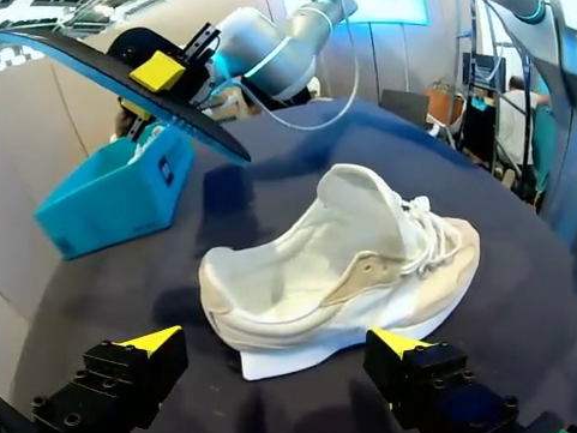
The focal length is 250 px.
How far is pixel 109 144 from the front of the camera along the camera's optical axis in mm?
619

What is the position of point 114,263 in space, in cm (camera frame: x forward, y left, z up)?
(37.2, 31.1, -7.9)

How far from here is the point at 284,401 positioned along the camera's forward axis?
0.585 feet

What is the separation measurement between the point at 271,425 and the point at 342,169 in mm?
211

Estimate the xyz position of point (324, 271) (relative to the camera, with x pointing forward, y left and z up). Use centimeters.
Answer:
(22.6, -3.3, -5.0)

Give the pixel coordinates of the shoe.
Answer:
(346, 268)

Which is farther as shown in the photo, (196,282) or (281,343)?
(196,282)

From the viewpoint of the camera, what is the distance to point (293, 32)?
32.3 centimetres

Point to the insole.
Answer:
(76, 56)

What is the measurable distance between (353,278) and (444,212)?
27.2cm

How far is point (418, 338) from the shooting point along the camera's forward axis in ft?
0.63

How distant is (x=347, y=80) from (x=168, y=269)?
2183mm

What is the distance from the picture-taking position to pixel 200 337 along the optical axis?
0.797 ft

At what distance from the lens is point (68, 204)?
1.113 ft

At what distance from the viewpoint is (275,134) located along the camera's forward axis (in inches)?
28.29

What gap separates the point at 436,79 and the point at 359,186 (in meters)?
2.37

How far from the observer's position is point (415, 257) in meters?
0.17

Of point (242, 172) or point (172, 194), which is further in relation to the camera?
point (242, 172)

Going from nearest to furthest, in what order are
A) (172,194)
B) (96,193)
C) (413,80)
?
(96,193)
(172,194)
(413,80)
